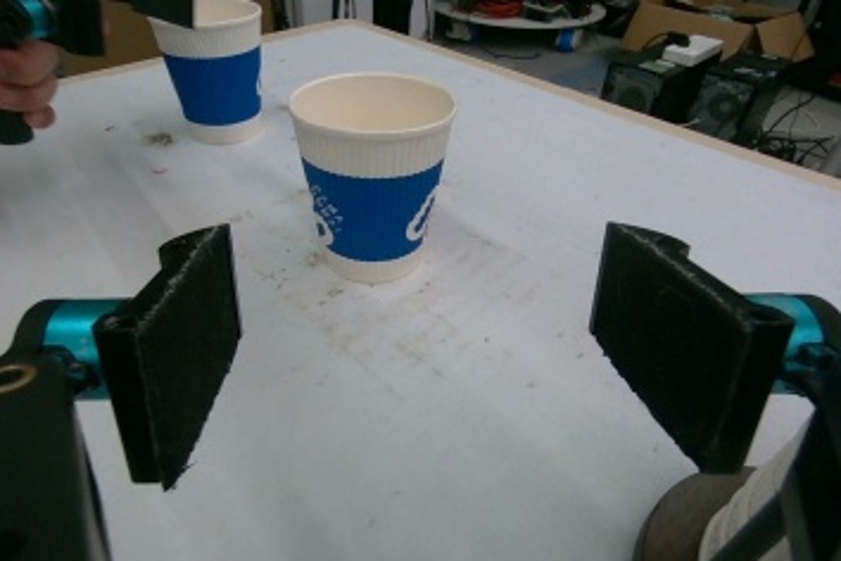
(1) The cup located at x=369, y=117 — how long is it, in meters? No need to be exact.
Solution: 0.11 meters.
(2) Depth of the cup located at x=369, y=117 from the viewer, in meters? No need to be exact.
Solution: Roughly 0.28 meters from the viewpoint.
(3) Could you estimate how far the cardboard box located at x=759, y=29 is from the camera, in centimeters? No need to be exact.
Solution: Maybe 205 centimeters.
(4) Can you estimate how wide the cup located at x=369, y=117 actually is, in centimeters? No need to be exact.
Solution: Roughly 6 centimeters.
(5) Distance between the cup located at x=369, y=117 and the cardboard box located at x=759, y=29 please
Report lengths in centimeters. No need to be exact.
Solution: It's about 253 centimeters.
